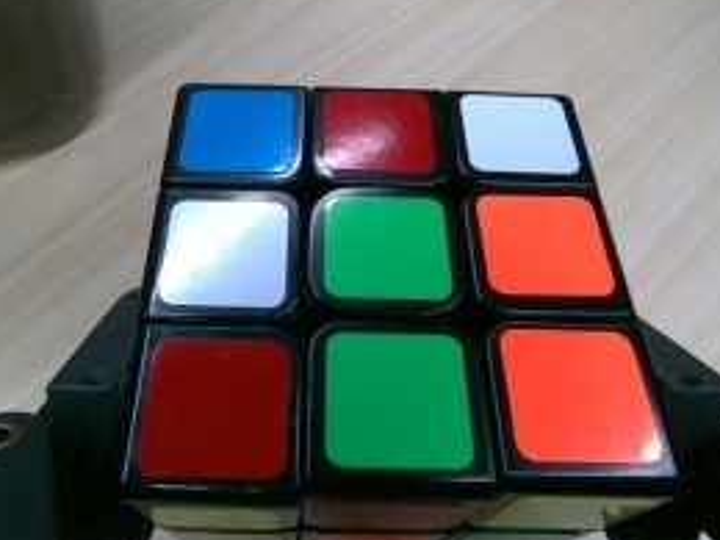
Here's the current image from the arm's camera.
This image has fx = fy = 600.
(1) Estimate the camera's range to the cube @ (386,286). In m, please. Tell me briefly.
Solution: Close to 0.068 meters.
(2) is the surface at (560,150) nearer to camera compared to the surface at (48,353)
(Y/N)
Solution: Y
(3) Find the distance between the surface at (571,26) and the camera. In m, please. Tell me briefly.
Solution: 0.226 meters or so.
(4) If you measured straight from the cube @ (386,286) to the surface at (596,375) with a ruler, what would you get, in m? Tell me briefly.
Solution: 0.024 meters
